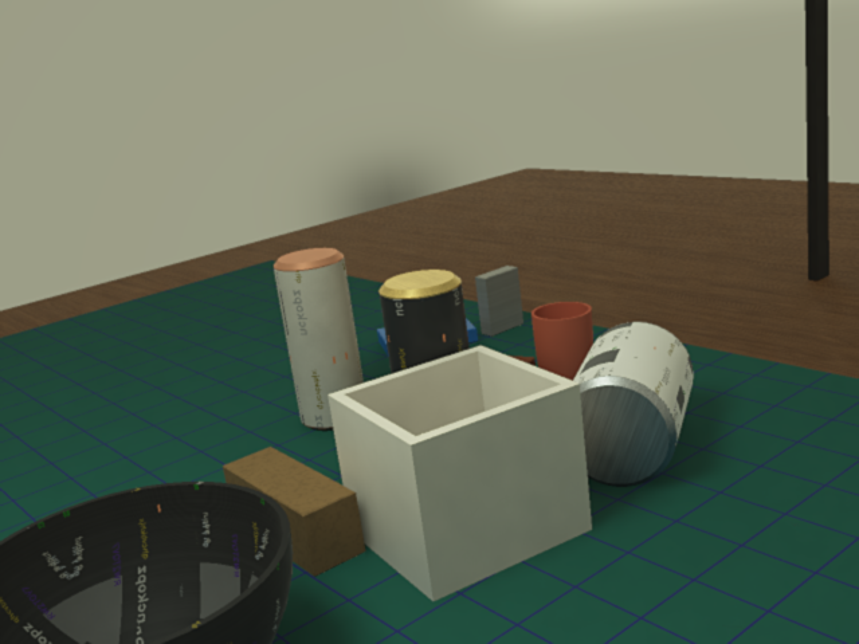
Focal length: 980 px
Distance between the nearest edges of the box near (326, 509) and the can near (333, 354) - 11 centimetres
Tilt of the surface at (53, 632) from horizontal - 56°
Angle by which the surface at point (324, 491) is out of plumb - 90°
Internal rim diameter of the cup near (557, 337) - 4 centimetres
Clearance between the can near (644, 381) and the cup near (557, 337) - 5 centimetres
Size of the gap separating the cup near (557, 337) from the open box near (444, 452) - 13 centimetres
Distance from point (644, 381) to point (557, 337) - 16 centimetres
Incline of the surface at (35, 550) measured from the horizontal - 81°
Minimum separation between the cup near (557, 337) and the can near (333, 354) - 14 centimetres
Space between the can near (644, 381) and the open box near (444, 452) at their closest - 2 centimetres
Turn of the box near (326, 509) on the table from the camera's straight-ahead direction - 36°
